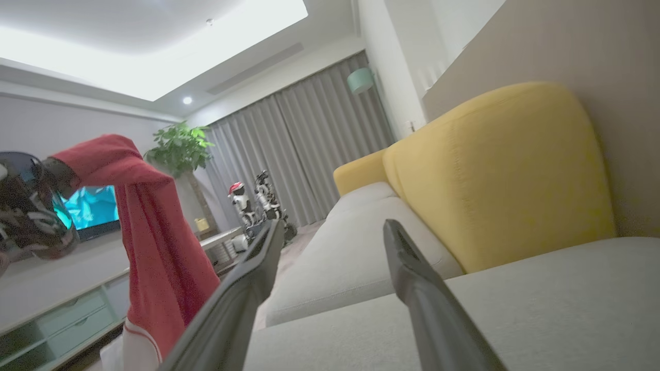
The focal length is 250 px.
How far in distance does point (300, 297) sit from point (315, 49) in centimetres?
373.8

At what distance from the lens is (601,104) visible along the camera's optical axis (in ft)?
1.55

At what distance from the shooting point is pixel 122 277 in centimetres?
204.4

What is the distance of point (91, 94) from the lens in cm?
260.7

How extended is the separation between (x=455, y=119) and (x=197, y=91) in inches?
154.87

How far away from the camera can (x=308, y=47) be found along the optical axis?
346.5cm

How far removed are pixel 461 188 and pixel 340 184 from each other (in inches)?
95.85

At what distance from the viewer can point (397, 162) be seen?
146.1cm

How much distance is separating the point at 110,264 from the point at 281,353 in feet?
8.91

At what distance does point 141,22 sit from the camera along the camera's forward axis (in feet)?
7.42

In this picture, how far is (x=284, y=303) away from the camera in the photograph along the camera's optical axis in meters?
0.73

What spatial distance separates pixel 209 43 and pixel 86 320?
9.626ft

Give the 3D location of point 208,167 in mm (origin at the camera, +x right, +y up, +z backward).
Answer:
(-1988, 635, -4114)

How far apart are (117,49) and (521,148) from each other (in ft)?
11.48

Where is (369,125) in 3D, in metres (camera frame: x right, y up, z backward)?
(0.551, 1.149, -3.612)

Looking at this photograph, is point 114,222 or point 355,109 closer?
point 114,222

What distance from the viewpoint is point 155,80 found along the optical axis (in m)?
3.10

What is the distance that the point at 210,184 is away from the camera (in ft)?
13.52

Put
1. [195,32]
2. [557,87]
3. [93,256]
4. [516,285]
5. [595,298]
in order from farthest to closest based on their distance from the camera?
[195,32] > [93,256] > [557,87] > [516,285] > [595,298]

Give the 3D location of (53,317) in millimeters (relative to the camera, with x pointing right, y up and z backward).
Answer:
(-1794, -722, -1545)

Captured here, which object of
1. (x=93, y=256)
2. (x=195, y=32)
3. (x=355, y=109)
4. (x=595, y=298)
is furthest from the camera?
(x=355, y=109)

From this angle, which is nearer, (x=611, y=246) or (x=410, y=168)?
(x=611, y=246)

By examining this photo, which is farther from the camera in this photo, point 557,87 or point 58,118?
point 58,118
